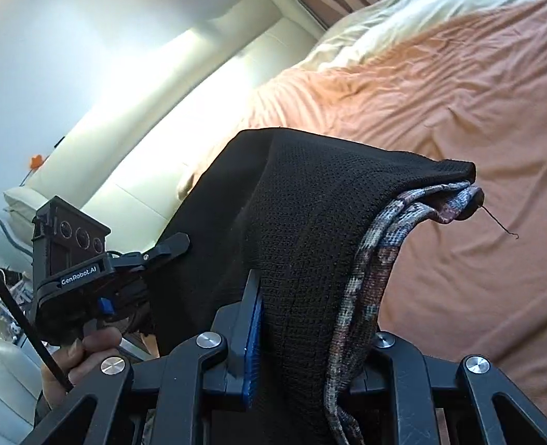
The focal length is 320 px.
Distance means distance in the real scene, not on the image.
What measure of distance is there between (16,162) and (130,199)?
0.569m

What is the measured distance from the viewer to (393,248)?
0.080 m

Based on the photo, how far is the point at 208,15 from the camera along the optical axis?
146.5 centimetres

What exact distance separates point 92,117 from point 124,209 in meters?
0.430

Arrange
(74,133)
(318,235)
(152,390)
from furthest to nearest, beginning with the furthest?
(74,133) > (318,235) > (152,390)

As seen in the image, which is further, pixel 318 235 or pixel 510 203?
pixel 510 203

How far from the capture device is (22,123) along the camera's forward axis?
1073mm

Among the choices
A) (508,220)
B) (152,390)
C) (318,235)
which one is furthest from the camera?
(508,220)

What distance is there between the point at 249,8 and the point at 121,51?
2.517ft

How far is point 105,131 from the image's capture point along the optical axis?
4.028 ft

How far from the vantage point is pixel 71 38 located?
3.793 ft

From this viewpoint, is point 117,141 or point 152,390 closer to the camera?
point 152,390

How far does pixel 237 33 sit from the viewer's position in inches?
59.73

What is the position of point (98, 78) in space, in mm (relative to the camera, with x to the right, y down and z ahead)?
(-810, -637, 1236)

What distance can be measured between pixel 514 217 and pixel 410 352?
0.311m

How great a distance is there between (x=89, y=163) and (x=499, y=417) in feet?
4.695

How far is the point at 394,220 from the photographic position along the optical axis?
0.268 ft

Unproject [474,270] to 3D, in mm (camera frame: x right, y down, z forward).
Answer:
(204, 52, 287)

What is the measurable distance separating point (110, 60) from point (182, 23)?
42.8cm

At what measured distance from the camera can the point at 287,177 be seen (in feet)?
0.398

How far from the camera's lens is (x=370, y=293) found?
80 mm

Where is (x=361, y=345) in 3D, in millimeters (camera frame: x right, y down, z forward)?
(22, 32, 79)

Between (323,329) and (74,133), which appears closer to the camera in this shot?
(323,329)
